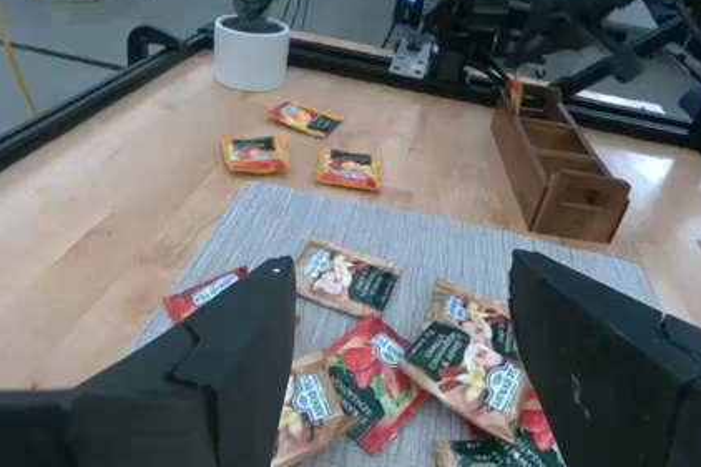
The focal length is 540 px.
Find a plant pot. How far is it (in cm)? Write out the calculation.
Position in the image: (250, 52)
Endpoints: (215, 54), (288, 54)
Span in the image = 288 − 215 = 73 px
Actual span ≈ 9.1 cm
Distance from the camera = focal length × actual span / span in the image = 540 × 9.1 / 73 = 67.3 cm
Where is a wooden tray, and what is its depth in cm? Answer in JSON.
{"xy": [570, 195], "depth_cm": 46.2}
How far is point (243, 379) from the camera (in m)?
0.071
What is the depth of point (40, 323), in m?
0.323
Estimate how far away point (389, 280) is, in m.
0.380
